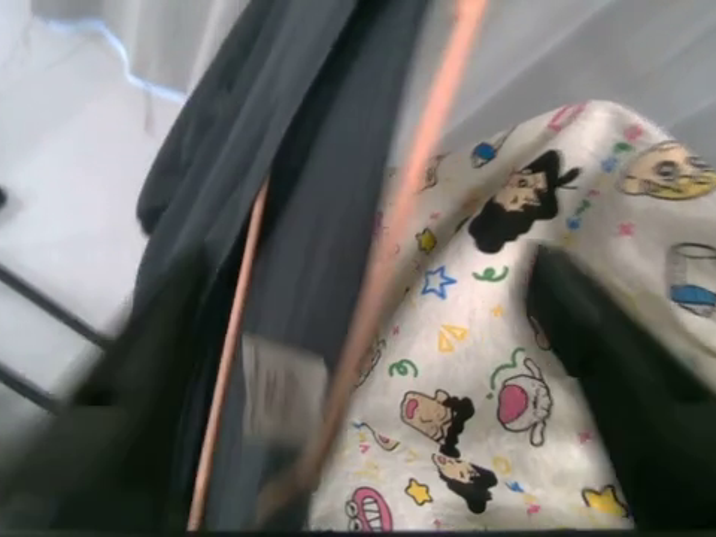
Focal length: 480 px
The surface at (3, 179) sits 95 centimetres from the camera.
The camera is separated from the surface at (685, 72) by 65 centimetres.
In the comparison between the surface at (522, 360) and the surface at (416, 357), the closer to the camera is the surface at (522, 360).
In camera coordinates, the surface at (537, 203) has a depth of 30 centimetres.
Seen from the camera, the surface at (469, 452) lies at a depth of 32 centimetres.
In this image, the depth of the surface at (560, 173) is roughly 29 centimetres.
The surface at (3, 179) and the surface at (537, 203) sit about 108 centimetres from each other.
